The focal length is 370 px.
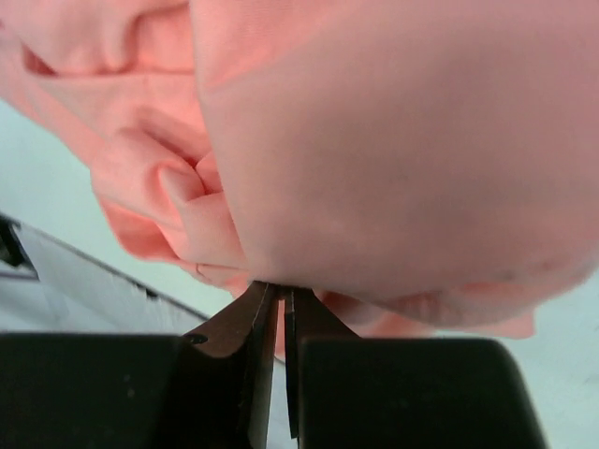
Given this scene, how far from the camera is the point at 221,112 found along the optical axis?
0.389 feet

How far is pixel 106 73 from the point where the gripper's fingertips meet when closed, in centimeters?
11.6

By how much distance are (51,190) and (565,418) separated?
0.391 metres

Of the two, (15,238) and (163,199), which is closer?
(163,199)

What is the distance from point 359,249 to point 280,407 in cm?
6.0

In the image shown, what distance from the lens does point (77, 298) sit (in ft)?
1.337

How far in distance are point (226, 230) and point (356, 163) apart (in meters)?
0.058

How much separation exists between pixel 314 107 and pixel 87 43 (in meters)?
0.110

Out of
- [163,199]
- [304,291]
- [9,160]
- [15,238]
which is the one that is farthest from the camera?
[15,238]

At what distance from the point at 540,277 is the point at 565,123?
58mm

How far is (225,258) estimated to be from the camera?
5.96 inches

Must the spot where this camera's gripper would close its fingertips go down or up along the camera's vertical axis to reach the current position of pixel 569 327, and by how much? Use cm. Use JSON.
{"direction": "down", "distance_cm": 2.9}

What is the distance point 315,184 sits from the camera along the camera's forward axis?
0.124 m

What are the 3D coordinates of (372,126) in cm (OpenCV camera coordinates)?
(2.3, -3.3, 11.6)

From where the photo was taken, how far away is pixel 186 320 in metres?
0.322

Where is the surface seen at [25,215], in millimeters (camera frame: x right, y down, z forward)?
(-260, -14, 344)

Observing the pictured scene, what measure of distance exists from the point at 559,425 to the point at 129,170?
26.6 cm

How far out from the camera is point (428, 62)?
107 millimetres

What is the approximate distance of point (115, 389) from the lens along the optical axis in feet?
0.104

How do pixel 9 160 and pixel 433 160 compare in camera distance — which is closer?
pixel 433 160

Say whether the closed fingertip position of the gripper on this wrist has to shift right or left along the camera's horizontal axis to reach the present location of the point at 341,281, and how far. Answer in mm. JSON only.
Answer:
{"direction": "right", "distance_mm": 21}

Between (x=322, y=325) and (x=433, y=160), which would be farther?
(x=433, y=160)

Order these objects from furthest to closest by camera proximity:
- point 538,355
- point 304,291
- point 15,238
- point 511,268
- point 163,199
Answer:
point 15,238 → point 538,355 → point 163,199 → point 511,268 → point 304,291

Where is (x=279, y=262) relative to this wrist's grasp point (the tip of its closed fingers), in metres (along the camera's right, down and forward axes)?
(-0.001, -0.005, -0.019)

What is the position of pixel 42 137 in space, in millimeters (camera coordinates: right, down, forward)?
(-184, -67, 259)

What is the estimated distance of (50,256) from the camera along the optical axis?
37.2 cm

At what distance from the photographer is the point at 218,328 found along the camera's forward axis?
0.081m
